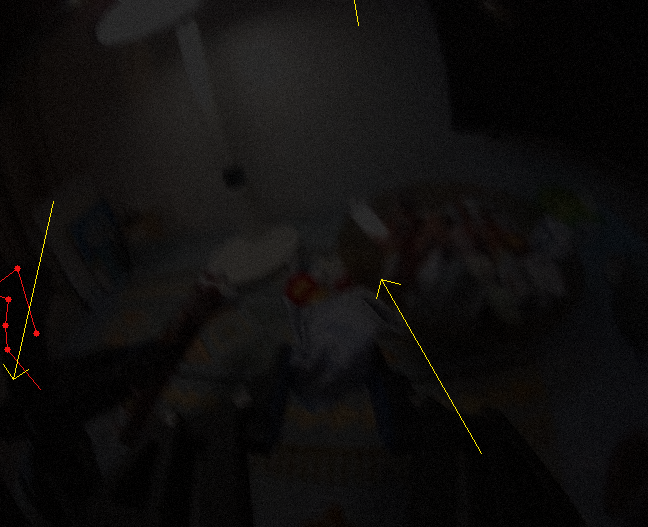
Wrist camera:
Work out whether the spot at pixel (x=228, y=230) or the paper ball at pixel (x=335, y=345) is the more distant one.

The spot at pixel (x=228, y=230)

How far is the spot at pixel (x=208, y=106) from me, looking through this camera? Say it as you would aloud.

Two hundred fifty-four millimetres

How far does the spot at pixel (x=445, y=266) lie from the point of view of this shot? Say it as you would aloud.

One hundred sixty-nine millimetres

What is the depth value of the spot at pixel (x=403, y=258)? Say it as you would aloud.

One hundred ninety-one millimetres

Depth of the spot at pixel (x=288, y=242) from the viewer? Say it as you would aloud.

Three hundred seventy-six millimetres

